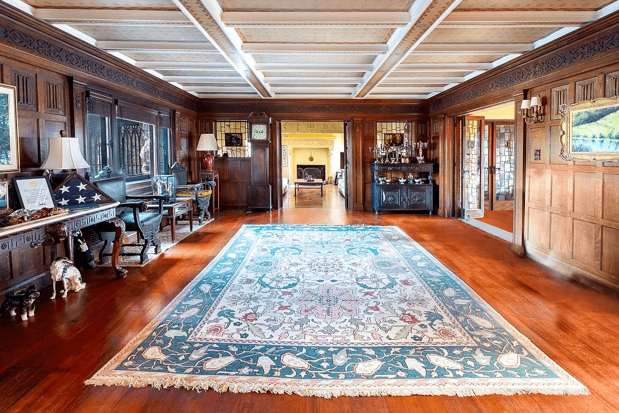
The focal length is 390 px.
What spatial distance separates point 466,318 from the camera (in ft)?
10.9

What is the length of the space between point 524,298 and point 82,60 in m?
5.72

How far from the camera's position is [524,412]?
209 cm

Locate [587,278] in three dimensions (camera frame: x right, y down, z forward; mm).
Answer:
(3000, 776, 4237)

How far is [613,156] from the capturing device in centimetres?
387

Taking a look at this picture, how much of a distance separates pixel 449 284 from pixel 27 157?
4.54 metres

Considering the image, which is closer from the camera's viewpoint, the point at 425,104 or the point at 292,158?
the point at 425,104

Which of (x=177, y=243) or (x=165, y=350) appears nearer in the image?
(x=165, y=350)

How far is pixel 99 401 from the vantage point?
2.20 metres

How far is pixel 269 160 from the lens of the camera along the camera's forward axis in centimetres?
995

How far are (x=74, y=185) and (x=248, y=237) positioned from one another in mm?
2840

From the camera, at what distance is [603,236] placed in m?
4.07

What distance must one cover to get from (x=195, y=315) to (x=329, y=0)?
10.3 feet

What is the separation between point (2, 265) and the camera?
3.63 m

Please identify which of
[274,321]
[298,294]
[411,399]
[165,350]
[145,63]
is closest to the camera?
[411,399]

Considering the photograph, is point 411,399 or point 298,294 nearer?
point 411,399

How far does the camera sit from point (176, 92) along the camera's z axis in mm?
8174

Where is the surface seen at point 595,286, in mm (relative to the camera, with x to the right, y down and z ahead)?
(2995, 843, 4112)

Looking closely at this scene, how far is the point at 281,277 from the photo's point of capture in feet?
14.7

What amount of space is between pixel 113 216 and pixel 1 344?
1832 mm

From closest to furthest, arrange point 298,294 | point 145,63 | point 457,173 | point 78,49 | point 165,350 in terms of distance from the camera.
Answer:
1. point 165,350
2. point 298,294
3. point 78,49
4. point 145,63
5. point 457,173

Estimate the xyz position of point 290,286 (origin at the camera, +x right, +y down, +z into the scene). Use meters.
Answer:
(-0.20, 0.84, 4.16)

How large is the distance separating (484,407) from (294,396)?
3.42 ft
